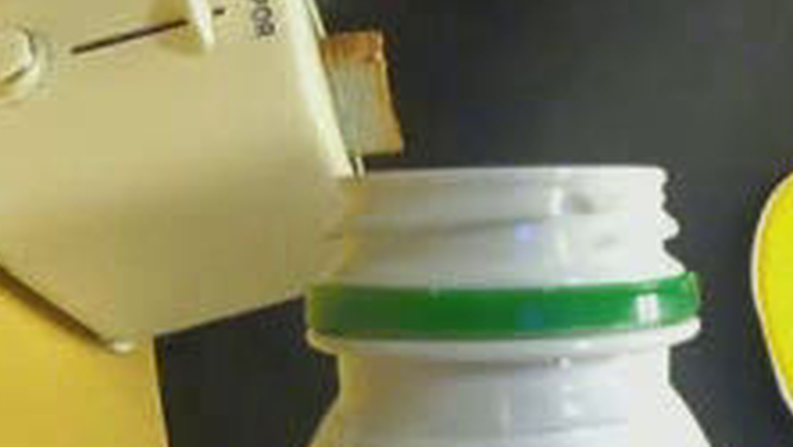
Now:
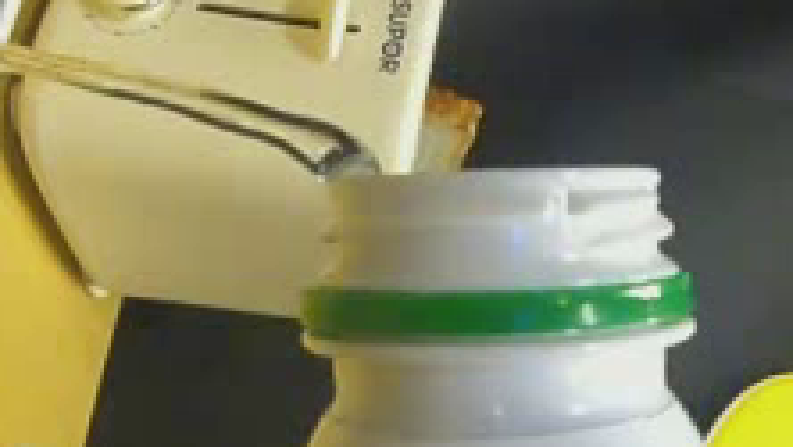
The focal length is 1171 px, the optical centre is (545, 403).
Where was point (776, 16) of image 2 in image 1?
out of view
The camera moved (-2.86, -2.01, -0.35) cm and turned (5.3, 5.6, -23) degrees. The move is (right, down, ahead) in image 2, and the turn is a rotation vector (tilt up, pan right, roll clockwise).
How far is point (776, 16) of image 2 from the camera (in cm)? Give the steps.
In image 1: out of view, so can't triangulate
Depth ≈ 114.9 cm
